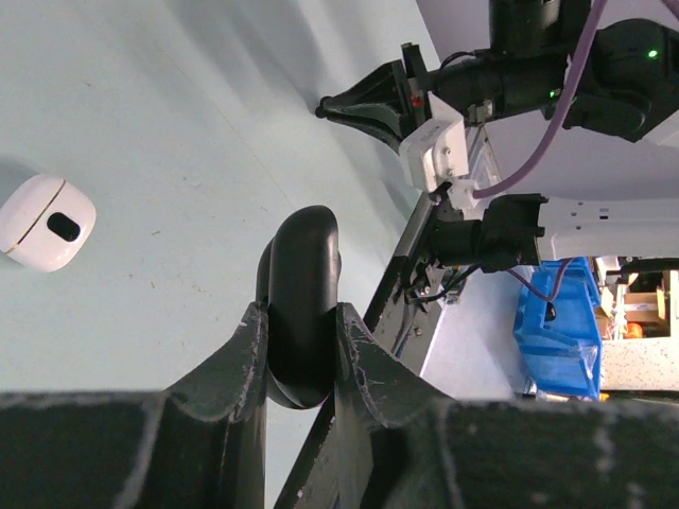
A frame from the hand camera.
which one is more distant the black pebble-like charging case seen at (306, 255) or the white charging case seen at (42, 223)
The white charging case
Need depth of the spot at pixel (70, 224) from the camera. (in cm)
Roughly 25.7 cm
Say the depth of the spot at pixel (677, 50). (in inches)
Roughly 14.3 in
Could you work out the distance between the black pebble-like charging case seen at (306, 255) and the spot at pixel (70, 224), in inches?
Roughly 7.4 in
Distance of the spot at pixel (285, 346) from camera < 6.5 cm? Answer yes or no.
No
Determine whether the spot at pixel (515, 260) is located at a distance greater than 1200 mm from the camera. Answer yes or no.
No
